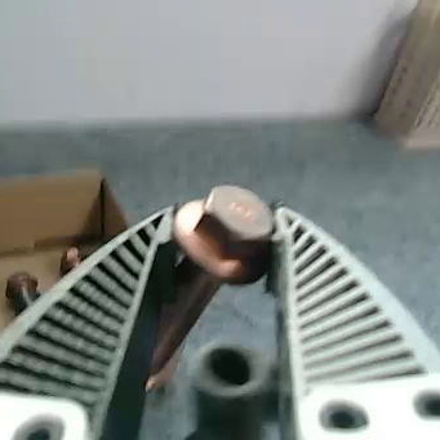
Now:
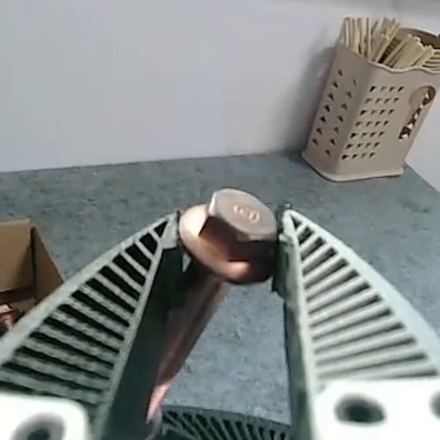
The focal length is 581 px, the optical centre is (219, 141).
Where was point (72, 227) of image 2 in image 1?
[140, 178]
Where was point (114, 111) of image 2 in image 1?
[184, 65]
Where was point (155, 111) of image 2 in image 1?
[225, 67]
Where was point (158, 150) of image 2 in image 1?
[225, 106]
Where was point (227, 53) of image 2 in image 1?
[302, 9]
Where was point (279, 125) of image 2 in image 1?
[351, 87]
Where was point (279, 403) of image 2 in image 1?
hidden
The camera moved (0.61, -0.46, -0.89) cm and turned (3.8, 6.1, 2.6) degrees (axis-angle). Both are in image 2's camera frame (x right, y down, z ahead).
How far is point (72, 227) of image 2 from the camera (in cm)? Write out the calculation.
In image 1: (140, 178)
Lens distortion: small
With the camera's turn undone = (140, 178) rotated by (-3.8, -6.1, -2.6) degrees = (78, 223)
Disparity in x = 78 - 72 = 6 px, too small to triangulate
Depth by eye ≈ 50.8 cm
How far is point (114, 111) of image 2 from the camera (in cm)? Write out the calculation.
In image 1: (184, 65)
Lens distortion: small
With the camera's turn undone = (184, 65) rotated by (-3.8, -6.1, -2.6) degrees = (119, 106)
Disparity in x = 119 - 114 = 5 px, too small to triangulate
Depth by eye ≈ 57.9 cm
